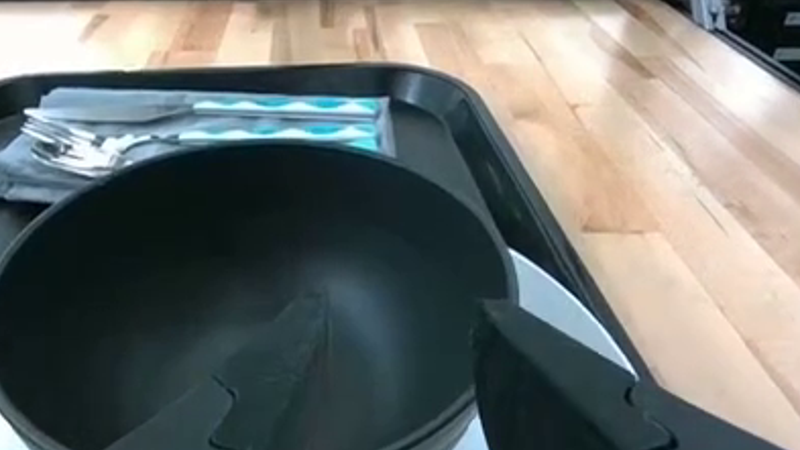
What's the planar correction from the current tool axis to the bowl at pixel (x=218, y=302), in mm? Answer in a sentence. Aligning the claw with the bowl at pixel (x=218, y=302) in the gripper's frame takes 60 millimeters left and 69 millimeters down.
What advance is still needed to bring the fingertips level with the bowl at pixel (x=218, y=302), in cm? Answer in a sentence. In the pointing direction, the distance still to close between the jaws and the bowl at pixel (x=218, y=302) is 13.4 centimeters.
